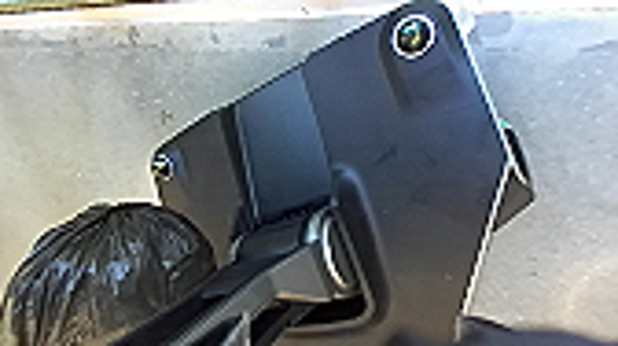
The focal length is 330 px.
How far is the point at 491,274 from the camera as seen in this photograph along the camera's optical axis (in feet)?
2.235

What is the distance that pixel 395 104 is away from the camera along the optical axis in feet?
1.472

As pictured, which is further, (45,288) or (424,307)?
(424,307)

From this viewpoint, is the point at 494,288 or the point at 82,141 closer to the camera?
the point at 494,288

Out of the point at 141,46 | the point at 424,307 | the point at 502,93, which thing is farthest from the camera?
the point at 141,46

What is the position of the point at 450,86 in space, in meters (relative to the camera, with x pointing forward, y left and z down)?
(0.414, -0.178, -0.108)

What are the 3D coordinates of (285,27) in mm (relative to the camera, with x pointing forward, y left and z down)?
(839, 58, -368)

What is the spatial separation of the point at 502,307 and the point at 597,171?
319 mm

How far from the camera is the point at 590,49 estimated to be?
571 mm

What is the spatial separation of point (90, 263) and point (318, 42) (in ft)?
2.149

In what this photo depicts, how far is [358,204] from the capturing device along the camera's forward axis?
47.1 centimetres

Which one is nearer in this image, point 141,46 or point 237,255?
point 237,255

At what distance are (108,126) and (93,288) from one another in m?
1.073

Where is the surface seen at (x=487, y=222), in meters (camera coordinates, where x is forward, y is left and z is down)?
(0.406, -0.219, 0.061)

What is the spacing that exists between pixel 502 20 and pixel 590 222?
407 millimetres

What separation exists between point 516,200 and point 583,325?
0.437 meters

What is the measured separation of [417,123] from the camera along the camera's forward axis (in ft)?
1.432

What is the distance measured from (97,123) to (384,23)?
1.236 meters

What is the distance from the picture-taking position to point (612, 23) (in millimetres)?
553

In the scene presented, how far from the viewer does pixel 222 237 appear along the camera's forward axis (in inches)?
25.51

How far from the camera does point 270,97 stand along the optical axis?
1.944 ft

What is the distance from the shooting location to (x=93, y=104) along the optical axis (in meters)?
1.273

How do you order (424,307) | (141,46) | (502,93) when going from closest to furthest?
1. (424,307)
2. (502,93)
3. (141,46)
